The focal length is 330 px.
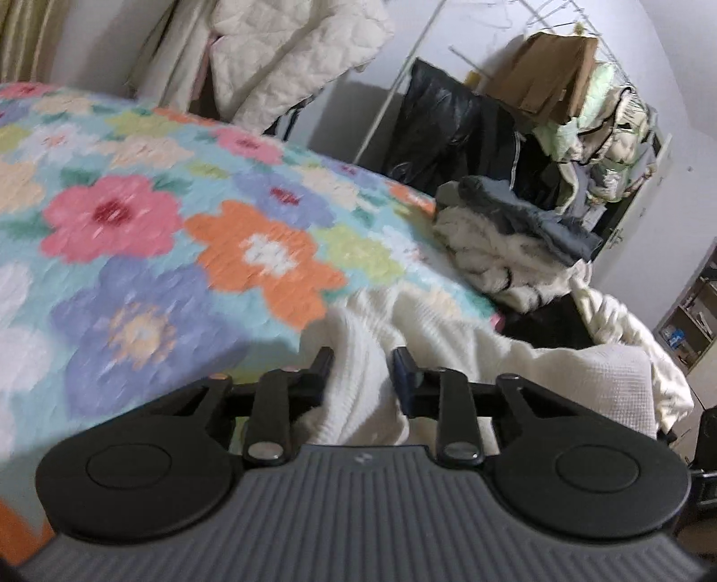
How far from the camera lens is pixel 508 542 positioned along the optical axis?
3.8 cm

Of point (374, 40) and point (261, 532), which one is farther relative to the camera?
point (374, 40)

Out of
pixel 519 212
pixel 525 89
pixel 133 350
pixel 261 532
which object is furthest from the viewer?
pixel 525 89

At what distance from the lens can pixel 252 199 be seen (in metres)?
0.454

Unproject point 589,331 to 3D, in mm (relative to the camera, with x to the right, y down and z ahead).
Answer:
(297, 67, 362)

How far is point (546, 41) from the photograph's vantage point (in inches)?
40.51

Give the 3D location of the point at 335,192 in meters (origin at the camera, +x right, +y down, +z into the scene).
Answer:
(-0.053, -0.173, 0.651)

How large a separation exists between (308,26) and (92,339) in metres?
0.929

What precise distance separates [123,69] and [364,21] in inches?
36.90

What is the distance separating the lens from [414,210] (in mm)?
818

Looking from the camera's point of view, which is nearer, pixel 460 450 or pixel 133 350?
pixel 460 450

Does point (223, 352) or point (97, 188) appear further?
point (97, 188)

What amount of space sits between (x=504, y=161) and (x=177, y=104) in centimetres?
116.5

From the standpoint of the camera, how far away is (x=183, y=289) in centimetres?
26.2

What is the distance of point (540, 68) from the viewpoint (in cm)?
102.8

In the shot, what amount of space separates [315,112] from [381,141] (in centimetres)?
32.2

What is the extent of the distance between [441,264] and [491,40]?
1.312 meters

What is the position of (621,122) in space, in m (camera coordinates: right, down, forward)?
(1.375, -0.833, 1.228)

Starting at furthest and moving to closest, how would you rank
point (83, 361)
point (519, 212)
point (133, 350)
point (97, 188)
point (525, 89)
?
point (525, 89)
point (519, 212)
point (97, 188)
point (133, 350)
point (83, 361)

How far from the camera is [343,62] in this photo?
76.3 cm

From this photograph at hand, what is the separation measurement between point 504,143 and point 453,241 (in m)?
0.855

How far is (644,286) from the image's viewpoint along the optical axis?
7.147 ft

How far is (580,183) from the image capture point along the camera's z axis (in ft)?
4.564
